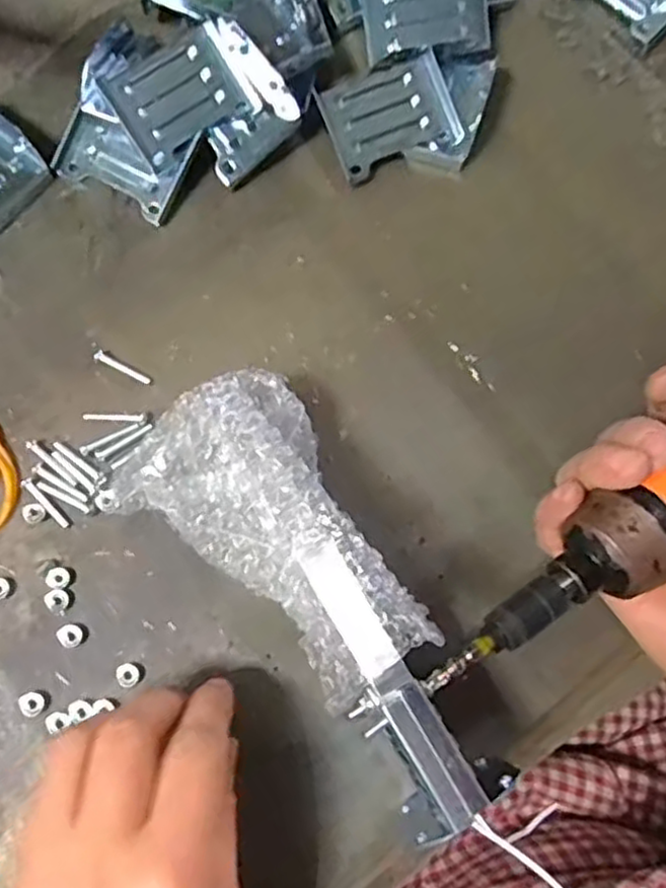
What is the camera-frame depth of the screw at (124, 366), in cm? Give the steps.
Edges: (94, 352), (152, 382)
True span across the line of sight: about 3.0 cm
Apparent span = sqrt((152 - 94)^2 + (382 - 352)^2) = 65 px
Focal length: about 710 px
Distance from the camera = focal length * true span / apparent span = 710 * 3.0 / 65 = 32.8 cm
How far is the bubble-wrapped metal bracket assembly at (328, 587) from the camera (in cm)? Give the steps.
Edges: (162, 415), (509, 783)
True span across the line of sight: about 19.1 cm
Apparent span = sqrt((509 - 162)^2 + (783 - 415)^2) = 506 px
Distance from the camera = focal length * true span / apparent span = 710 * 19.1 / 506 = 26.8 cm
